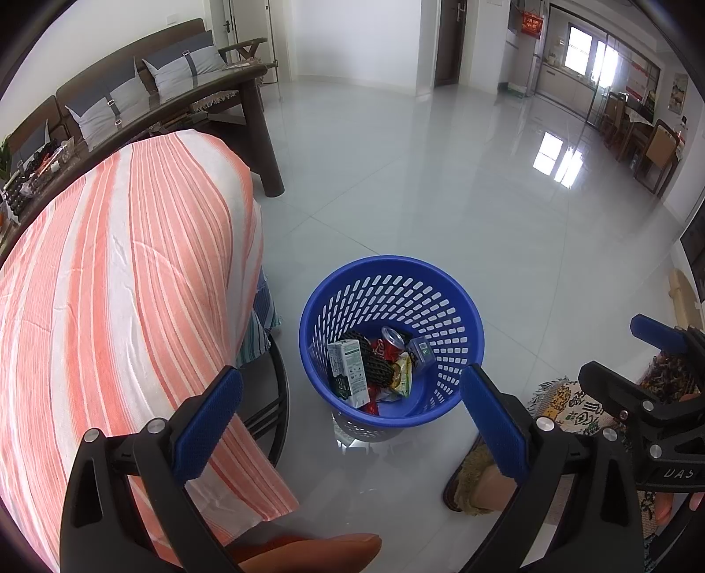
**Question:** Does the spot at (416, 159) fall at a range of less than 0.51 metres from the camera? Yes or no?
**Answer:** no

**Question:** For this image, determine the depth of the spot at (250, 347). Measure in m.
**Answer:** 0.442 metres

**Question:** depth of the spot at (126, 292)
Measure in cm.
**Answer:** 12.7 centimetres

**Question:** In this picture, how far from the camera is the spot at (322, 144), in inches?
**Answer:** 45.8 inches

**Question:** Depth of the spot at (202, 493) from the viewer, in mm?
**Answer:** 94 millimetres

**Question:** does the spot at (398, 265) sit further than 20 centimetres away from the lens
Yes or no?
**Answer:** yes

